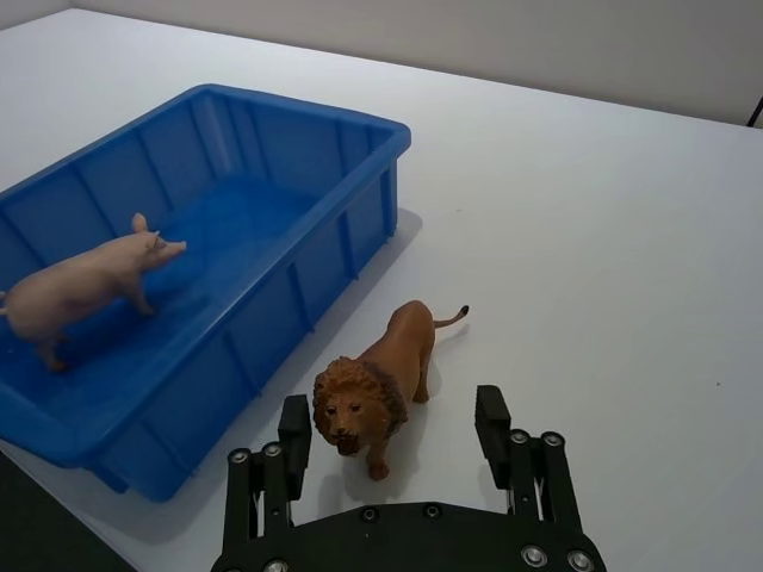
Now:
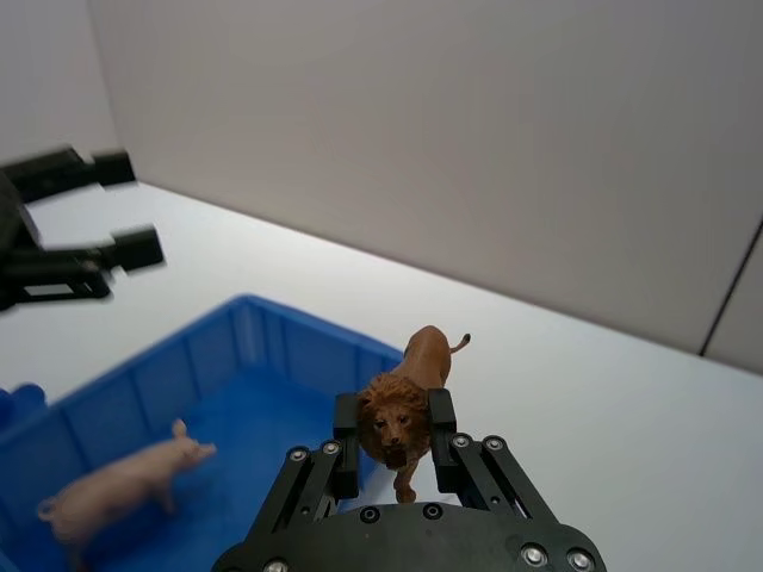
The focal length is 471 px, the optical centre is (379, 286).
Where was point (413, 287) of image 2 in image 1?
[405, 83]
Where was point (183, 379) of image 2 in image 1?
[143, 182]
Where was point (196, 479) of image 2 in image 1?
[173, 282]
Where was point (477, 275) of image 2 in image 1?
[479, 63]
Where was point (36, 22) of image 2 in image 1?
out of view
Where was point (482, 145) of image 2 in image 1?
out of view
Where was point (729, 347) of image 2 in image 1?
out of view
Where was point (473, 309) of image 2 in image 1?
[476, 99]
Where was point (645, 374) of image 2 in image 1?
[674, 148]
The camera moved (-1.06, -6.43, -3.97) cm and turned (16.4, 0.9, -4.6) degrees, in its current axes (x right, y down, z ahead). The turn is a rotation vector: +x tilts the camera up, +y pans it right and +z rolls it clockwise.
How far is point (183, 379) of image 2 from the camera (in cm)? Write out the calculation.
In image 1: (143, 182)
Lens distortion: small
Corrected for the turn = (143, 182) rotated by (-16.4, -0.9, 4.6) degrees = (144, 300)
Parallax in y = 300 - 379 = -79 px
Pixels from centre = 300 - 286 = 14 px
Depth = (focal length * move down - pixels from centre * move ahead) / parallax = (471 * (-6.43) - 14 * (-3.97)) / (-79) = (-3028.53 - (-55.58)) / (-79) = -2972.95 / (-79) = 37.6 cm
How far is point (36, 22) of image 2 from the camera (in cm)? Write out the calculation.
In image 1: out of view, so can't triangulate
Estimated depth: about 68.5 cm
